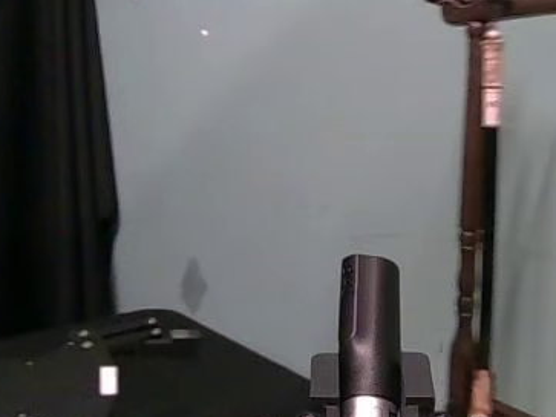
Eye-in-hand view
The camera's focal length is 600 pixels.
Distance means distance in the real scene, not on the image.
How far is pixel (385, 31) to pixel (238, 175)? Reply in plain English.
The distance separating pixel (385, 31) and pixel (238, 175) is roughly 264 mm.
How far is pixel (224, 95) to pixel (423, 49)? Reply in plain English.
The distance separating pixel (224, 95) and pixel (423, 49) is roughly 294 mm.
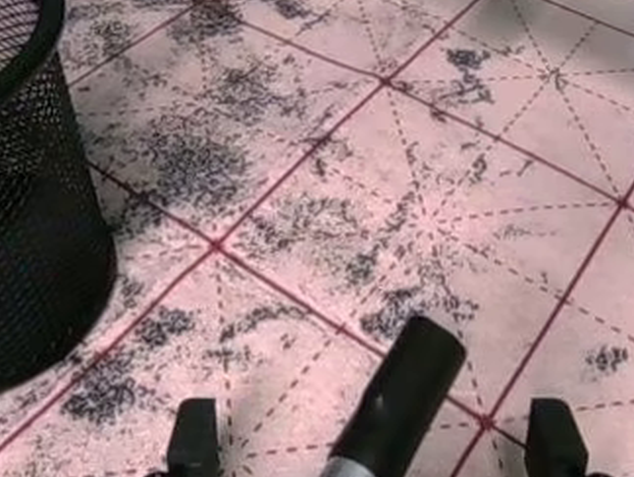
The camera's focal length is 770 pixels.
How far is pixel (597, 191) to pixel (362, 214)? Reply in plain English.
The distance separating pixel (597, 191) and pixel (362, 214) is roughly 84 mm.
How far is pixel (601, 442) to pixel (220, 269)? Reply in plain English.
The distance separating pixel (601, 442) and pixel (220, 269) is roughly 122 mm.
